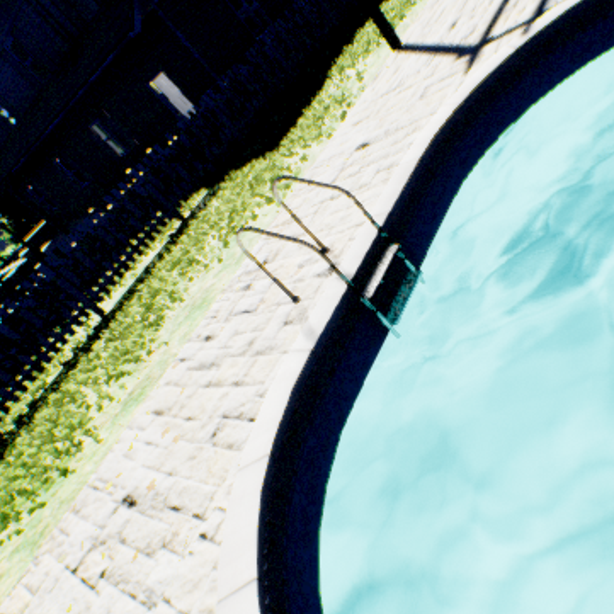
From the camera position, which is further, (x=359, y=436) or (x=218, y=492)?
(x=359, y=436)

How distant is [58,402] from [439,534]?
6252 mm

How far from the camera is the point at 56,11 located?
59.8 feet

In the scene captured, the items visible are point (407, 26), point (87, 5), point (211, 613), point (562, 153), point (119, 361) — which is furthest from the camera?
point (87, 5)

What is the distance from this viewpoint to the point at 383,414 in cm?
506

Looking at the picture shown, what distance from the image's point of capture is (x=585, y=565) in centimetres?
430

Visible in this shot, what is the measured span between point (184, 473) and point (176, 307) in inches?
155

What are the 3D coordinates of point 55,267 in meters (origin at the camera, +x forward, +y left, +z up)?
(10.60, 4.48, 0.70)

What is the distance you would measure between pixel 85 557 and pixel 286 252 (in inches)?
143

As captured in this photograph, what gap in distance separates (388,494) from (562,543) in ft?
5.23

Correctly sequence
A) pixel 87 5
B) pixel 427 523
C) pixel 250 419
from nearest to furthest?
pixel 250 419 → pixel 427 523 → pixel 87 5

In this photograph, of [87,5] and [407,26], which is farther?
[87,5]

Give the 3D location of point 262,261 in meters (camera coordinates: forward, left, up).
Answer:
(6.91, 0.51, 0.56)

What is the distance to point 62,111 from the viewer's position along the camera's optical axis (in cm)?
2039

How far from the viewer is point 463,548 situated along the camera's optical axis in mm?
5209

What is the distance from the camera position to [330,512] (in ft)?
14.1

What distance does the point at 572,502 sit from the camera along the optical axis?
4720 mm

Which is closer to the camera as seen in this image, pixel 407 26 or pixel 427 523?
pixel 427 523

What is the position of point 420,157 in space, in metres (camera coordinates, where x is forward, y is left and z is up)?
(5.69, -1.24, 1.58)

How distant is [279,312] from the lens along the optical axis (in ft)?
18.3

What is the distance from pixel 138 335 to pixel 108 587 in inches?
176

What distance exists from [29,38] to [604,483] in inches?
876

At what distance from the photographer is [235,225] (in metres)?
8.91
